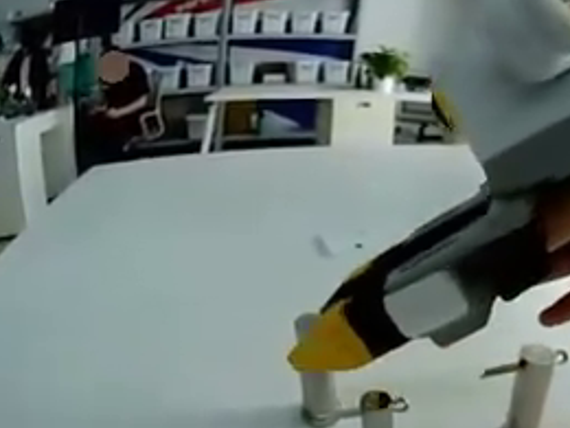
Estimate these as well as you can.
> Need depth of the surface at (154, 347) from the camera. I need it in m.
0.34
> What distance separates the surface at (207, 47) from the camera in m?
4.95
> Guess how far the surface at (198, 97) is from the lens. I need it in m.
5.02
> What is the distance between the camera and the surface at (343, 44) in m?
5.03
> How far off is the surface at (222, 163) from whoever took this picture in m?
0.94
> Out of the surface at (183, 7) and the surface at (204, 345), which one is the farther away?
surface at (183, 7)
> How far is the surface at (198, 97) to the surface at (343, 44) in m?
1.68
